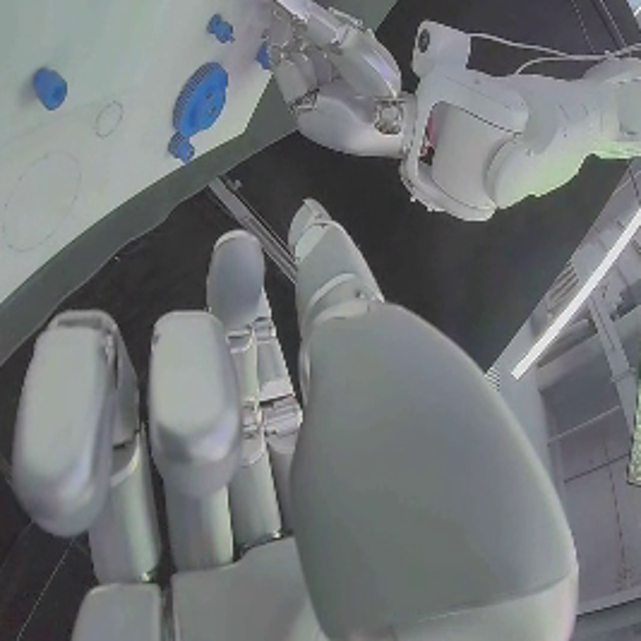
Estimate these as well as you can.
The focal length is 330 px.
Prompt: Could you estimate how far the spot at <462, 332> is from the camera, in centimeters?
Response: Around 138.8 centimeters.

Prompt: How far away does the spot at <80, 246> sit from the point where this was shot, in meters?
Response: Around 0.250 meters.

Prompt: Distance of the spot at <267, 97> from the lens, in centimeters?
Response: Around 44.2 centimeters.

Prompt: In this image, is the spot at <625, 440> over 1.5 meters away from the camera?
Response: Yep.

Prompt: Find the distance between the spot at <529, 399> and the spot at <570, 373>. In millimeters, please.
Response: Around 546 millimeters.

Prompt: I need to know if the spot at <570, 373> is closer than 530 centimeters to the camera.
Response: Yep.

